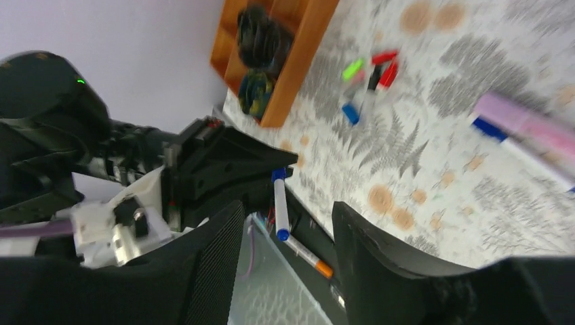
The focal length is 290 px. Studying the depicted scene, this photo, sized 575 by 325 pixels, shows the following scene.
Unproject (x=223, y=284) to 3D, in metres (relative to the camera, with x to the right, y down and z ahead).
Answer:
(-0.022, 0.039, 0.097)

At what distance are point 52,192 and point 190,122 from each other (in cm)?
55.4

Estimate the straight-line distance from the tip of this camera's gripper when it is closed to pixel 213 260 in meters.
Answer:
0.068

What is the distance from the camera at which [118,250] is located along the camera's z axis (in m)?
0.175

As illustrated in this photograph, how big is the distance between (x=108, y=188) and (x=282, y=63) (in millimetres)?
580

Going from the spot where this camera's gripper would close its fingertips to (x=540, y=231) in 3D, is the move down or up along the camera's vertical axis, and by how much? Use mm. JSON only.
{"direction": "down", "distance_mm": 46}

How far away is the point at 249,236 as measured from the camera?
68.4 cm

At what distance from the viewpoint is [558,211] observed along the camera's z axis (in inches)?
10.70

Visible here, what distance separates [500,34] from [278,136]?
1.238 ft

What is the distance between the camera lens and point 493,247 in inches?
12.36

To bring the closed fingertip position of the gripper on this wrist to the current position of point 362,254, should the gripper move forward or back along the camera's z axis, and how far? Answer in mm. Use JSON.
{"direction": "back", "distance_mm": 67}

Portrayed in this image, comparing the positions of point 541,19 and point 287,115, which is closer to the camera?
point 541,19

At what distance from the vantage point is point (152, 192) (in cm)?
20.9

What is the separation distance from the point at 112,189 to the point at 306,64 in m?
0.609

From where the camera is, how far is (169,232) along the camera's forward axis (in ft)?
0.604

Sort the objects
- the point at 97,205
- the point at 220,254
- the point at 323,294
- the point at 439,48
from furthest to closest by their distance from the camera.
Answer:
the point at 323,294, the point at 439,48, the point at 97,205, the point at 220,254

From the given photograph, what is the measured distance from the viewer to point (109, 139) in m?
0.236

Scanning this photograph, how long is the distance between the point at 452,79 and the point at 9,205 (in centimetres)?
43.6

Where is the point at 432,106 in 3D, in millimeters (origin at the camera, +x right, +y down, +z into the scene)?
(171, -71, 350)

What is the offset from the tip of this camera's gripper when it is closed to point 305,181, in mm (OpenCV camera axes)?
(28, 11, 381)

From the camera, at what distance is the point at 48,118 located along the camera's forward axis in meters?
0.185

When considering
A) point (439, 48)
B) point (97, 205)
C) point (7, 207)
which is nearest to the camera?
point (97, 205)

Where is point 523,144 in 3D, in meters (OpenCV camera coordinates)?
(0.230, -0.021, 0.286)

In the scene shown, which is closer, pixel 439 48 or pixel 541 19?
pixel 541 19

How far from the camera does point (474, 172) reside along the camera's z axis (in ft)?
1.058

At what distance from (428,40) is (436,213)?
8.26 inches
